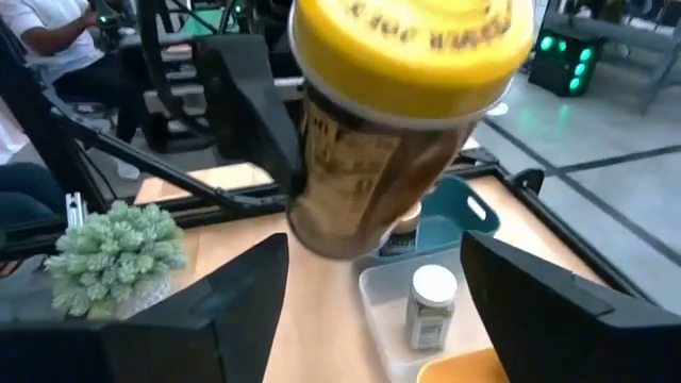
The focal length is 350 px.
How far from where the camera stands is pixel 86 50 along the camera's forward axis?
1663 mm

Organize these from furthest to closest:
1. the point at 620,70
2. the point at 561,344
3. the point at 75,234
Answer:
1. the point at 620,70
2. the point at 75,234
3. the point at 561,344

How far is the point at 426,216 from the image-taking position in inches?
23.62

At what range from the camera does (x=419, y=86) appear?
6.1cm

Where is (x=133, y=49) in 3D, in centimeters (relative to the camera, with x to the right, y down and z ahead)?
(-8.9, -6.2, 14.8)

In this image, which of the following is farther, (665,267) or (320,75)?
(665,267)

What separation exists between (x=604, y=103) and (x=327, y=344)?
3.843 metres

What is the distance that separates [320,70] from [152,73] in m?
0.121

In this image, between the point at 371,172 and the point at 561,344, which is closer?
the point at 561,344

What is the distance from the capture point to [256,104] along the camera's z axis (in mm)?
131

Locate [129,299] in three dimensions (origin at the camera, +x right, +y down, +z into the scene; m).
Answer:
(-0.255, 0.129, 0.415)

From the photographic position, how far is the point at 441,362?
1.128ft

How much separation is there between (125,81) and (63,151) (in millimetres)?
450

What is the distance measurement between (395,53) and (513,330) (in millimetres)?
67

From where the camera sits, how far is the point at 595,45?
315.2 cm

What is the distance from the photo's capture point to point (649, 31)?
9.449 feet

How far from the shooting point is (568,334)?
0.205 feet
